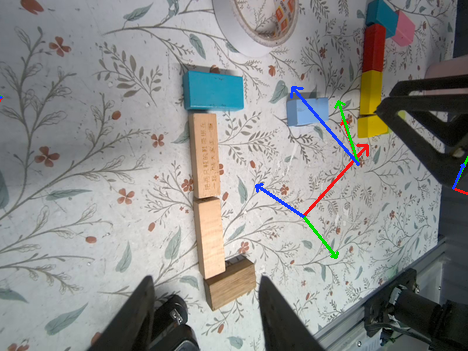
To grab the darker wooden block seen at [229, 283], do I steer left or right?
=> Right
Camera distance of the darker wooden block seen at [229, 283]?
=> 21.0 cm
